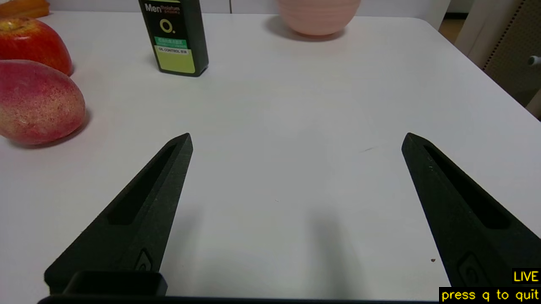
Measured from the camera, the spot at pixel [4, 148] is 26.3 cm away.
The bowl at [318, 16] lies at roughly 41.9 cm from the camera.
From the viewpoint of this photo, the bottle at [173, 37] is 33.3 cm away.
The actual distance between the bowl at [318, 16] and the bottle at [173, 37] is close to 22.0 cm.
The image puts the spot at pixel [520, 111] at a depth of 31.3 cm.
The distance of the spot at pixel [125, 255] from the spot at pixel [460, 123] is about 33.7 cm.
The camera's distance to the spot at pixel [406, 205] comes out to 21.7 cm.
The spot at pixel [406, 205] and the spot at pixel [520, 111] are 22.2 cm apart.
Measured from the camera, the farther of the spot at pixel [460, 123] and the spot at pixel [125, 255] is the spot at pixel [460, 123].
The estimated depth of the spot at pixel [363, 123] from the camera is 29.6 cm.
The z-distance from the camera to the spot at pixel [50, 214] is 21.0 cm.
